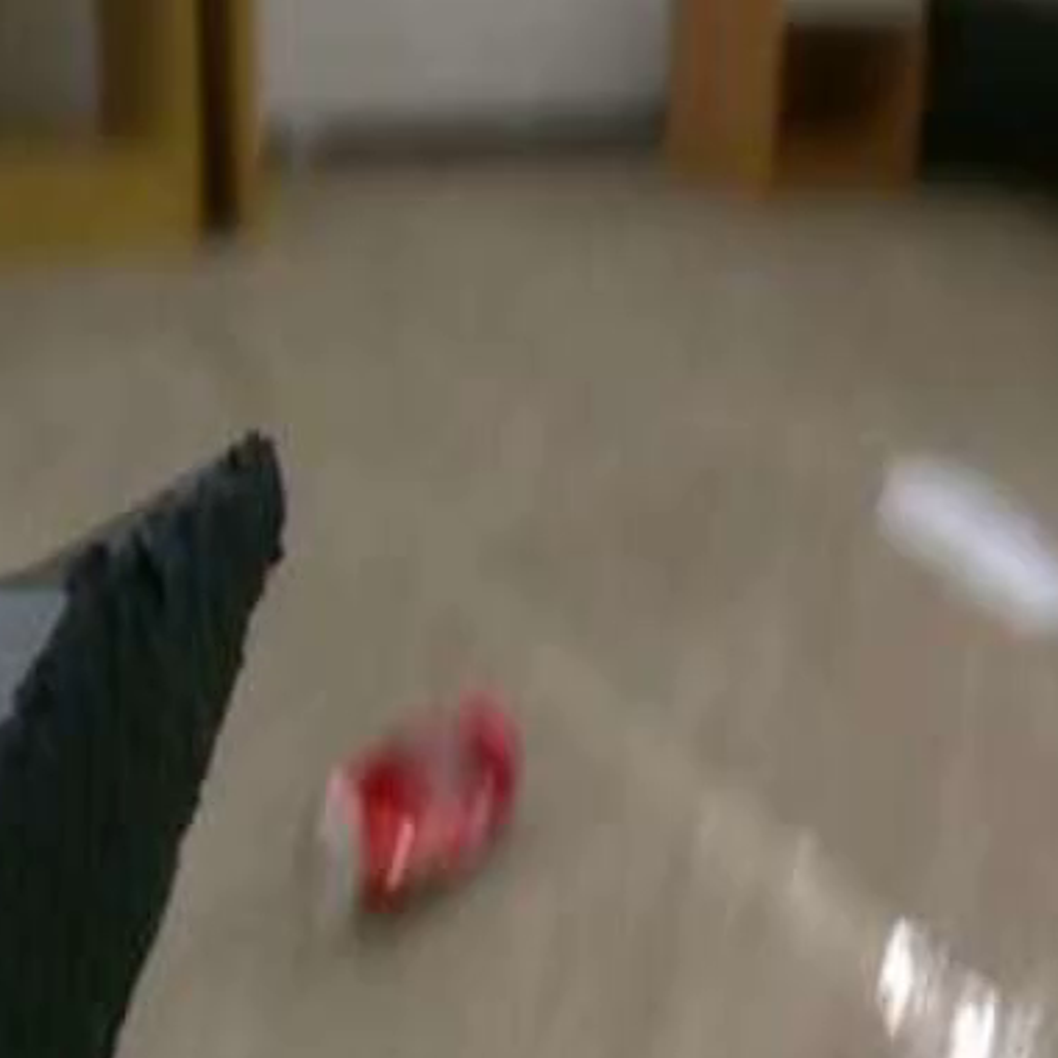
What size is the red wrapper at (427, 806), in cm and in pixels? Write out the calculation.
Physical size ≈ 12.3 cm
Edges: (320, 858), (519, 763)
Size in pixels = √((519 − 320)² + (858 − 763)²) = 221 px
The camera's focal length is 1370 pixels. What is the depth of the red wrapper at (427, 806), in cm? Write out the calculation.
Distance = focal length × physical size ÷ size in pixels = 1370 × 12.3 ÷ 221 = 76.2 cm
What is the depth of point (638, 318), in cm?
171.7
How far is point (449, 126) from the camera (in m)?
2.46
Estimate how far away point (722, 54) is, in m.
2.39
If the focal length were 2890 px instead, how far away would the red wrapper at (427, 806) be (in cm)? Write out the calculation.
Distance = focal length × physical size ÷ size in pixels = 2890 × 12.3 ÷ 221 = 160.8 cm
